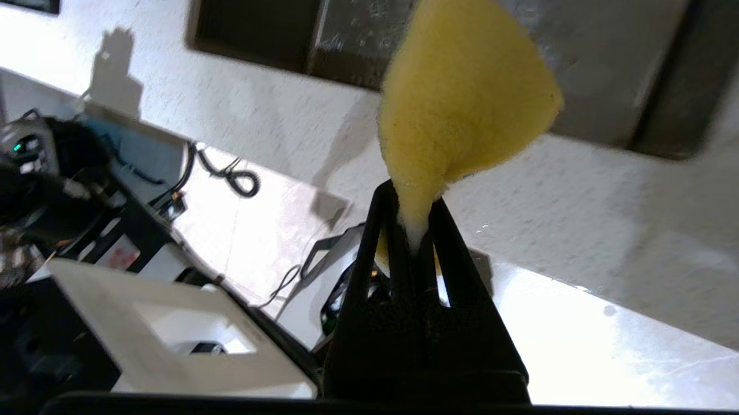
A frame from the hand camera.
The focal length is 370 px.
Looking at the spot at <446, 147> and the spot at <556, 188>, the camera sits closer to the spot at <446, 147>.
